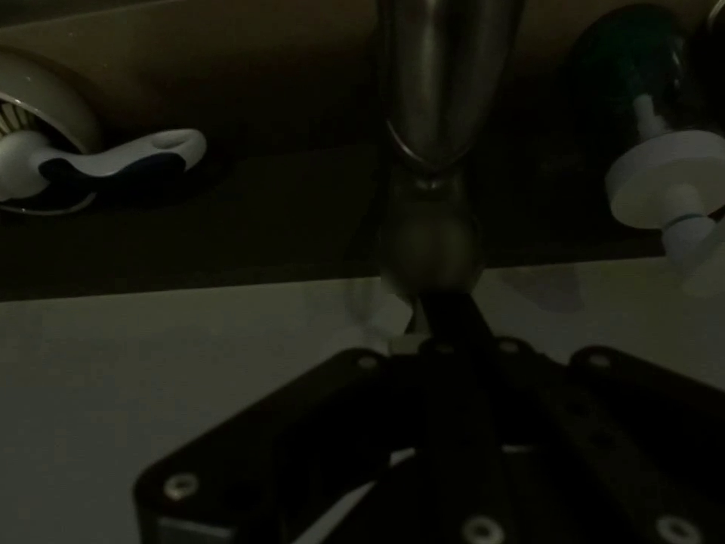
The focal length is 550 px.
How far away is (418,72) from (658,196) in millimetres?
191

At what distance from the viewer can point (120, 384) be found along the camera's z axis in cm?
37.9

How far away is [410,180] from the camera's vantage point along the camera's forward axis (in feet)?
0.85

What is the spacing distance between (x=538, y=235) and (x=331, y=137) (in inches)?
6.36

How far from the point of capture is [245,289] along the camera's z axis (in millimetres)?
393

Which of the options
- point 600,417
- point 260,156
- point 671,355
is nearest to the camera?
point 600,417

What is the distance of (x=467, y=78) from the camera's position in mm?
137

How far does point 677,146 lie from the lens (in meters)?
0.26

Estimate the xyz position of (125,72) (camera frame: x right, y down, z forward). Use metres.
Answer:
(-0.156, -0.131, 0.360)

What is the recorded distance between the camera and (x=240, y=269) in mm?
392

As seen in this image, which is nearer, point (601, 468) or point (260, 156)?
point (601, 468)

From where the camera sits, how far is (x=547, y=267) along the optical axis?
36.1 cm

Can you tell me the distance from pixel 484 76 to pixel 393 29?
25 mm

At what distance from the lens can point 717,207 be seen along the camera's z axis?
0.28 m

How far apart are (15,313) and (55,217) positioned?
8.0 cm

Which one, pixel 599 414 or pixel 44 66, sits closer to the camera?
pixel 599 414

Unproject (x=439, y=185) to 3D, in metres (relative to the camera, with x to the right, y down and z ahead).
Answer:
(0.035, -0.040, 0.254)

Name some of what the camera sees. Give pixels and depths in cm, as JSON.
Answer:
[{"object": "faucet", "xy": [442, 131], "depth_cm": 16.2}]
